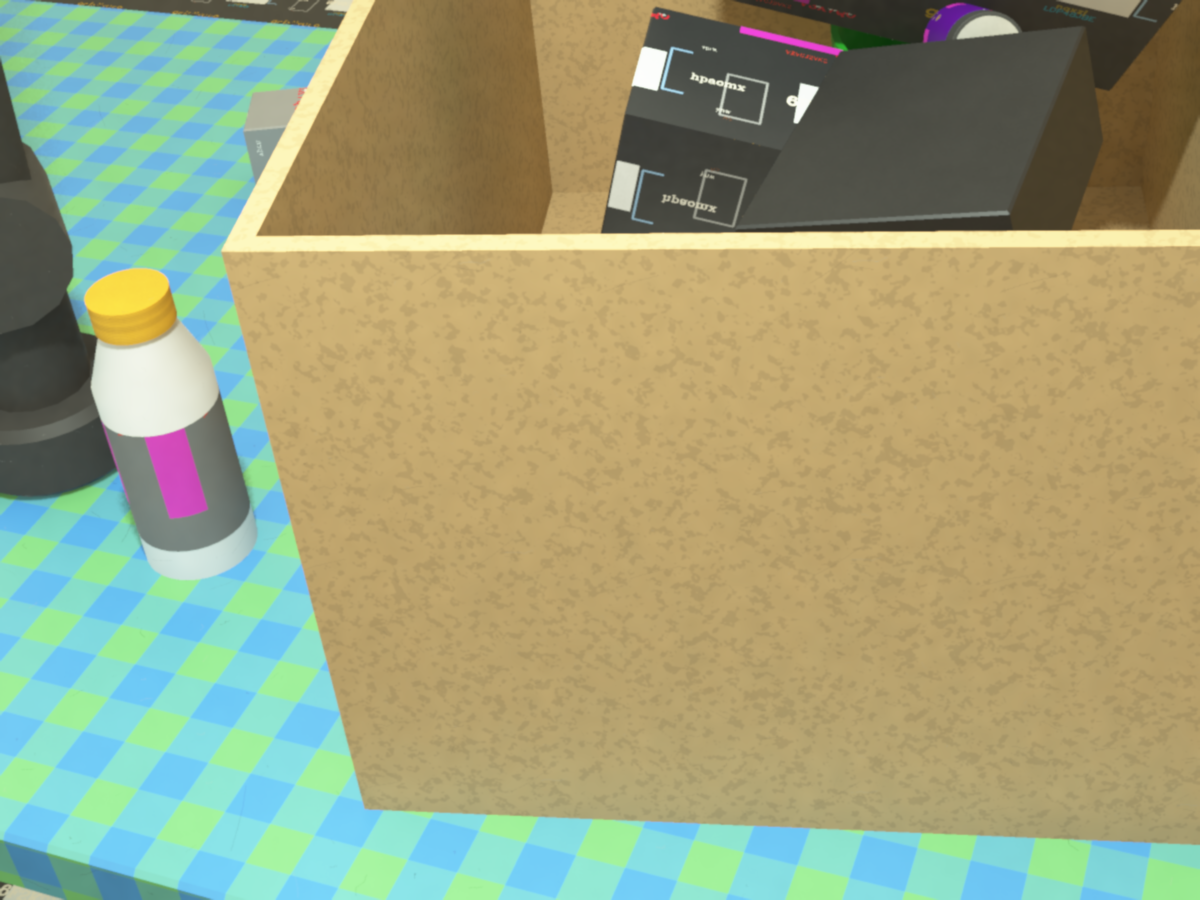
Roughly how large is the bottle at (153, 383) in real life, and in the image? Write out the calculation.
Actual size: about 12.5 cm
Endpoints: (118, 272), (214, 575)
Size in the image = sqrt((214 - 118)^2 + (575 - 272)^2) = 318 px
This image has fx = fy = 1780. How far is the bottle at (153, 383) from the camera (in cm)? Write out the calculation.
Distance from the camera = focal length * actual size / size in the image = 1780 * 12.5 / 318 = 70.0 cm
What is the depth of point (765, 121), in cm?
61.8
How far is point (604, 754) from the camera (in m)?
0.56
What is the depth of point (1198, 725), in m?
0.52
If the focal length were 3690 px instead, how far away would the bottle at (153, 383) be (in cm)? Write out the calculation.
Distance from the camera = focal length * actual size / size in the image = 3690 * 12.5 / 318 = 145.0 cm
